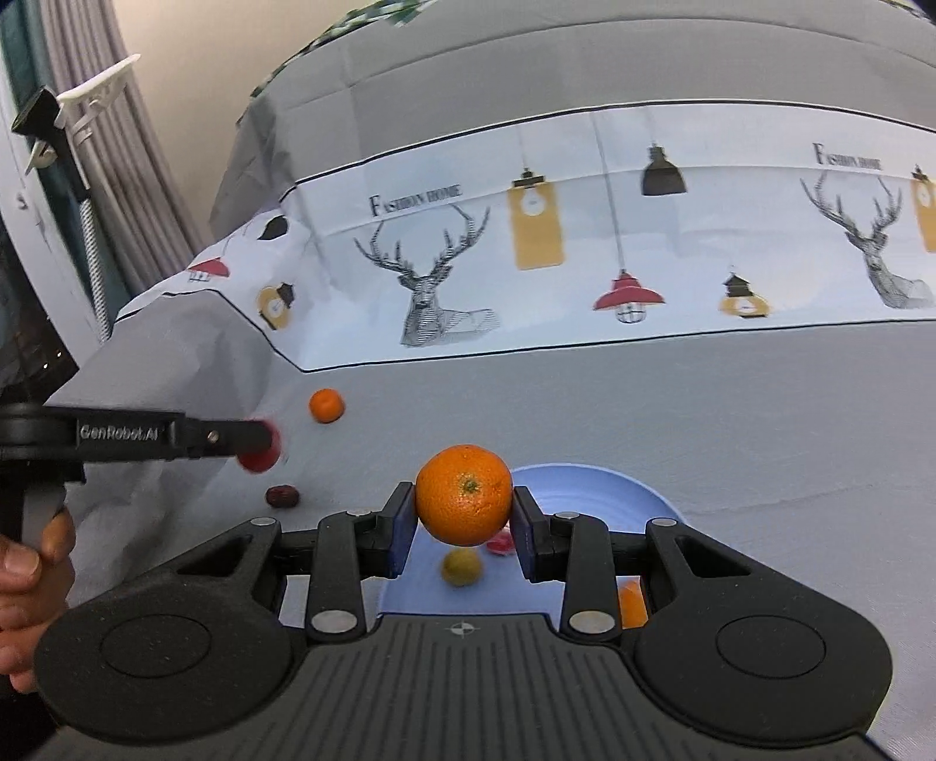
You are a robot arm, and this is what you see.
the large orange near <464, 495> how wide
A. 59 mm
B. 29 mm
B
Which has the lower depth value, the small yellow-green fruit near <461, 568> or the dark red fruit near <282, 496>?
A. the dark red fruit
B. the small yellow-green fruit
B
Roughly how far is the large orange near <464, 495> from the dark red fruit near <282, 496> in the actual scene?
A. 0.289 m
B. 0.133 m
A
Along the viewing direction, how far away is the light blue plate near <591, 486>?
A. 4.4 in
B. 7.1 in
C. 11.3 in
C
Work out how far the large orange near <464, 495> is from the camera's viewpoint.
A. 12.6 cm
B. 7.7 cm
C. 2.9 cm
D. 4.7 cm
A
